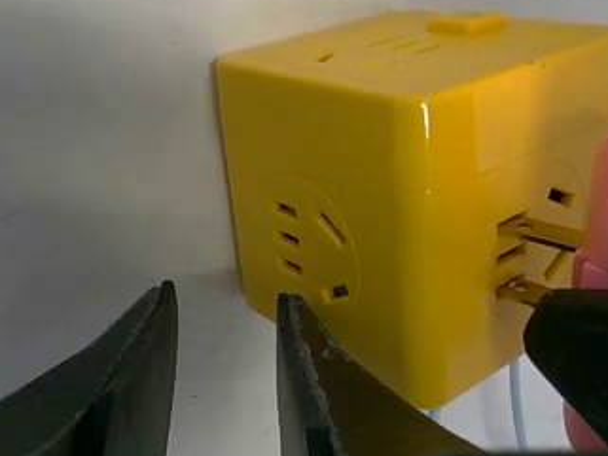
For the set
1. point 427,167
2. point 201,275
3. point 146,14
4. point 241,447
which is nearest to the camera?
point 427,167

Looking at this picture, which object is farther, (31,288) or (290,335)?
(31,288)

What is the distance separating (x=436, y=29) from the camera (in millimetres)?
154

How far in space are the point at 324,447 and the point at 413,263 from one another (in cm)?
5.4

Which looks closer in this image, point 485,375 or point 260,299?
point 485,375

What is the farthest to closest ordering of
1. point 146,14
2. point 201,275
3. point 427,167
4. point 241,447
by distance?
point 241,447 > point 201,275 > point 146,14 > point 427,167

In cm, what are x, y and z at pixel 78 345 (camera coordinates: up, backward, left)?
(-2.4, -15.1, 4.7)

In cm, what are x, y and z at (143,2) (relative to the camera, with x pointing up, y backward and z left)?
(4.3, -14.0, 3.1)

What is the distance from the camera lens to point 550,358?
0.126 metres

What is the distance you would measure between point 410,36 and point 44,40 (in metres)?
0.071

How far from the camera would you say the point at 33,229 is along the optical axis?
138 mm

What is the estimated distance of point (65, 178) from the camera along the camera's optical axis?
13.9cm

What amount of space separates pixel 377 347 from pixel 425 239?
26 mm

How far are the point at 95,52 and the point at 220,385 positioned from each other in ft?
0.280

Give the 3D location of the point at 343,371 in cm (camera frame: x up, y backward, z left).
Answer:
(-2.0, -10.2, -0.5)

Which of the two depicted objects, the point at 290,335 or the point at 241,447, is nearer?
the point at 290,335

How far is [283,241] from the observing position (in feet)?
0.496

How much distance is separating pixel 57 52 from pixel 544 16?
14.7 cm

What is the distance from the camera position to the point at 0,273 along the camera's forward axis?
0.137m

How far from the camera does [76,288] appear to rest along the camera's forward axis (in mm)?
147

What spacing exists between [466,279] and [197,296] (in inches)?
2.56

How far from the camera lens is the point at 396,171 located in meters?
0.118

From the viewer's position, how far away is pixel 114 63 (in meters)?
0.139
